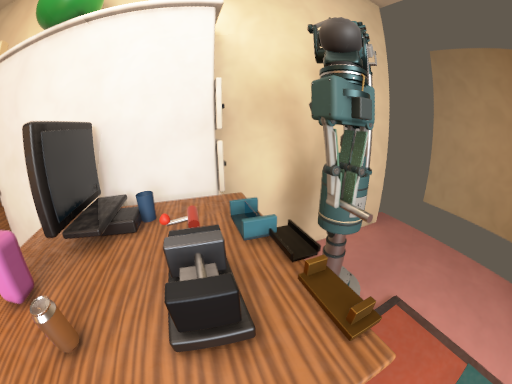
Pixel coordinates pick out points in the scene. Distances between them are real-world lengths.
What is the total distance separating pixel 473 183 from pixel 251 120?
3727 millimetres

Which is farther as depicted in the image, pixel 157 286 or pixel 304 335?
pixel 157 286

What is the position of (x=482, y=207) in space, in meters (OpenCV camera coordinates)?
(3.742, 0.256, 1.789)

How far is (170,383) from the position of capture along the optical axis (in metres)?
0.203

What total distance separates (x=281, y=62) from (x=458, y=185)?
356.9 cm

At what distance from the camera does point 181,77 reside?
0.904m

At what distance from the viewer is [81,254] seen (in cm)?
50.5

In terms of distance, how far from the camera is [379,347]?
25.1 cm

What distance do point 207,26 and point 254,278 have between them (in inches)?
48.78

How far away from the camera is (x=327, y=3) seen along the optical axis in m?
1.319

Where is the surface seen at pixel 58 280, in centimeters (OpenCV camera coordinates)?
(-60.4, 27.1, 35.9)

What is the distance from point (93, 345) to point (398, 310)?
64.61 inches

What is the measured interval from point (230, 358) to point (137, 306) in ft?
0.819

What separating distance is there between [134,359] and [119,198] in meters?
0.764

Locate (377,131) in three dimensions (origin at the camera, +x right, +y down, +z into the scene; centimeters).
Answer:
(140.0, -69.7, 196.1)

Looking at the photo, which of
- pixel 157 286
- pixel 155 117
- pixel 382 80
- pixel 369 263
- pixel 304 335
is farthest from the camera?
pixel 382 80

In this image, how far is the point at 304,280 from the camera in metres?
0.447

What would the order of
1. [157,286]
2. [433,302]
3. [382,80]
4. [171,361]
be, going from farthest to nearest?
[382,80] → [433,302] → [157,286] → [171,361]

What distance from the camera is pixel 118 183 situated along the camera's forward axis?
0.948m

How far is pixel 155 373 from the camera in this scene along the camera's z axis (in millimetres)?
215

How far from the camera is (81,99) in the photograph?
28.71 inches

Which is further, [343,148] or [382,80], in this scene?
[382,80]
